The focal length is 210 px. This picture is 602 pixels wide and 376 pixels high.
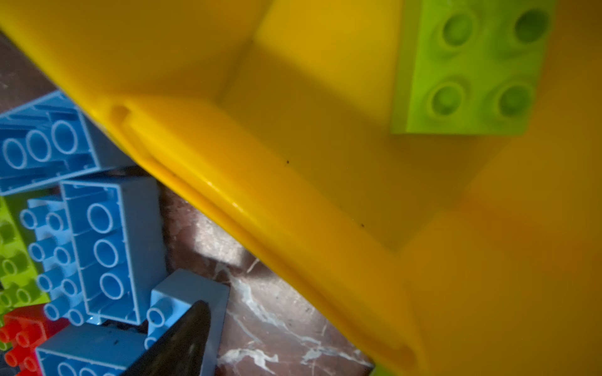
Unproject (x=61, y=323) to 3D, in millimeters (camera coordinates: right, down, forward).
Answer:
(-149, 81, 136)

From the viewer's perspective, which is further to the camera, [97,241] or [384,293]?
[97,241]

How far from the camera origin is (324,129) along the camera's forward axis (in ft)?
0.289

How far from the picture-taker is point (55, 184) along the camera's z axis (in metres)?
0.097

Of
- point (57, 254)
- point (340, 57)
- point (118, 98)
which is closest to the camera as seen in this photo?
point (118, 98)

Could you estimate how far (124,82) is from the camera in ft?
0.184

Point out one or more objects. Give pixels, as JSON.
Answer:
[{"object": "yellow bin", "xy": [228, 182]}]

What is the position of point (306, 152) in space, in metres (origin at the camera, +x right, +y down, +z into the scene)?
(0.006, -0.014, 0.091)

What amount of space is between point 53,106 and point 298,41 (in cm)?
10.6

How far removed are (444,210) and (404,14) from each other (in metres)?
0.069

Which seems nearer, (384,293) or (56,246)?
(384,293)

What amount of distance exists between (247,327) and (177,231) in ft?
0.207

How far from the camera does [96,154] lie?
0.090 m

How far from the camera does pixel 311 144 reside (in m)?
0.090

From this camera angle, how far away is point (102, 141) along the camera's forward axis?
93 mm

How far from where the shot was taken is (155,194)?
0.110 metres

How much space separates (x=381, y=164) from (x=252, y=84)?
0.062 metres

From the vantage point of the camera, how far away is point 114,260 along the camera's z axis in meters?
0.099
